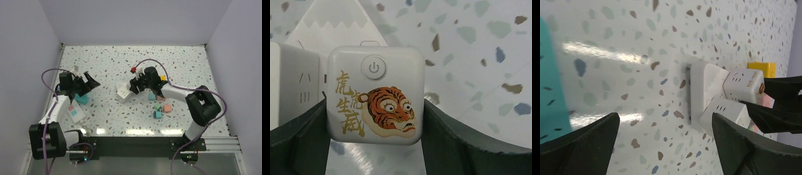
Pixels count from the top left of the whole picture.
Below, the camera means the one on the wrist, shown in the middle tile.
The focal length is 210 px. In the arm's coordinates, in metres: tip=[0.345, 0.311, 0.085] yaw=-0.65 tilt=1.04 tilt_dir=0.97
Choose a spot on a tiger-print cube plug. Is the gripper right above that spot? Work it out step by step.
Tiger-print cube plug: pixel (373, 96)
Where the gripper would land: (375, 103)
Offset right in the picture ≈ 0.002 m
Offset up in the picture ≈ 0.003 m
Picture right, in the arm's axes = (cos(yaw), sin(yaw)) = (cos(-0.65), sin(-0.65)) = (0.796, -0.605)
Picture up, in the arm's axes = (-sin(yaw), cos(yaw)) = (0.605, 0.796)
Move = offset right · picture right + offset up · picture up = 0.002 · (0.796, -0.605) + 0.003 · (0.605, 0.796) = (0.003, 0.001) m
New position = tip + move = (0.345, 0.311) + (0.003, 0.001) = (0.348, 0.312) m
Length of the move = √(0.003² + 0.001²) = 0.003 m
Lined up (within 0.02 m)? 0.003 < 0.02, so yes
